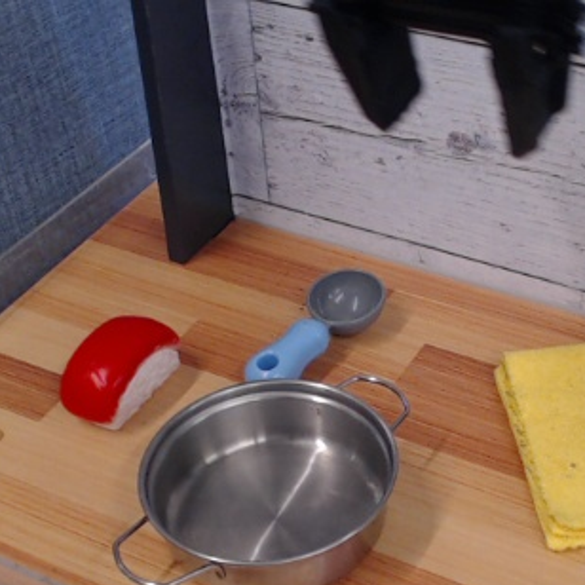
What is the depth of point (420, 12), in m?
0.359
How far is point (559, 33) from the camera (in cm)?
33.5
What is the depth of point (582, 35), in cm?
33.8
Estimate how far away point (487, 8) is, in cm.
34.7
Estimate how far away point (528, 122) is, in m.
0.360
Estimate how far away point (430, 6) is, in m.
0.355
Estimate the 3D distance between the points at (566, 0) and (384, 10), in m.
0.066
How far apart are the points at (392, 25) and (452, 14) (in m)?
0.026
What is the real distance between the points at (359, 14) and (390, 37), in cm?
2.0
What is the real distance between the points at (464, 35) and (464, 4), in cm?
0.9
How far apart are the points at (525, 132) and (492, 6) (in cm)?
3.9
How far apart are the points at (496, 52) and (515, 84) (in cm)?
1.2
